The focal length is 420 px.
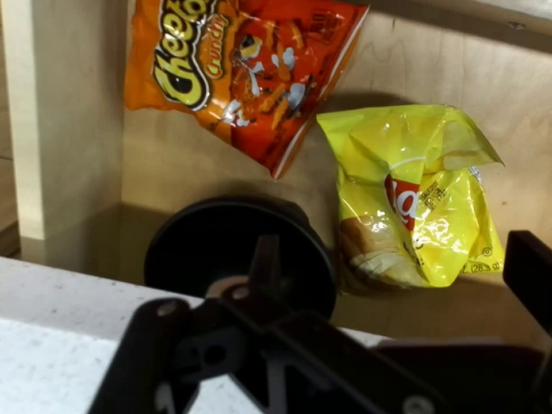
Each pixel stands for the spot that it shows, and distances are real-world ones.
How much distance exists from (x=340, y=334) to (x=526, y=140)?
0.26 meters

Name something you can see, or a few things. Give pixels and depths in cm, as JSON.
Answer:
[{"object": "bowl", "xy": [203, 252], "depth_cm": 26.1}, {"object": "yellow bag", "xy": [413, 195], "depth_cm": 25.4}]

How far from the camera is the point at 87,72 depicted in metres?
0.25

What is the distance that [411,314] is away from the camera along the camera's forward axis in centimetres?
32.5

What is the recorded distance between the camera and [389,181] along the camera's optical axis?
0.833ft

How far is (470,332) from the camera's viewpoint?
32.5 centimetres

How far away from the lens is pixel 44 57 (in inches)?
8.39

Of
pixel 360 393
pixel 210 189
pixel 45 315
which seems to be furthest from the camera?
pixel 210 189

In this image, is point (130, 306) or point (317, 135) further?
point (317, 135)

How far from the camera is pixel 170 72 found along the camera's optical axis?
240 mm

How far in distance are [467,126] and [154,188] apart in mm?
215

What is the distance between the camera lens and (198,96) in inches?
9.55

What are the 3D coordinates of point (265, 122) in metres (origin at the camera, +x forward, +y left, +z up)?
(0.250, 0.006, 0.050)

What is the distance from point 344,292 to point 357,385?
10.11 inches

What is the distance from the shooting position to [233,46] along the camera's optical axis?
0.23 meters

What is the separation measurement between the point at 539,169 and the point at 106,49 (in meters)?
0.29

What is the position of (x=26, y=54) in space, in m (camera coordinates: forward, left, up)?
(0.205, 0.114, 0.070)

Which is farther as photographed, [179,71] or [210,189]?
[210,189]
